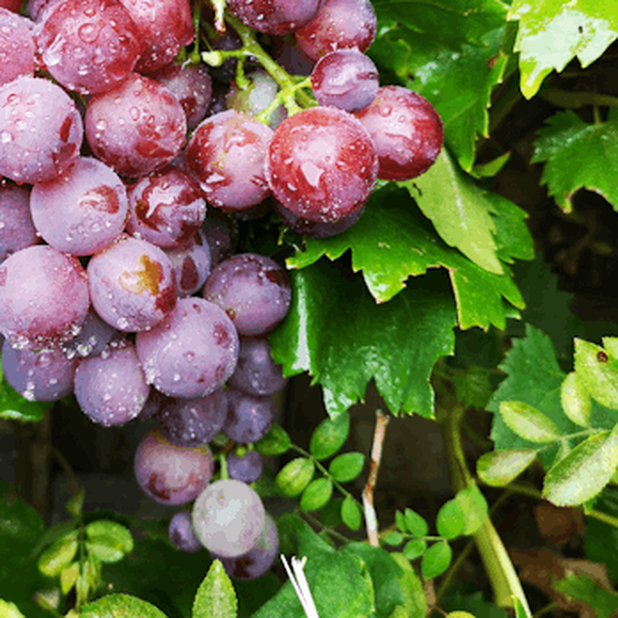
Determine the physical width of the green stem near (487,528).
5 millimetres
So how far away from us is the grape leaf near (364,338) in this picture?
233 millimetres
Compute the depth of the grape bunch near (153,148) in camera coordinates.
205 millimetres
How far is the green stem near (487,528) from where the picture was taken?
270 millimetres
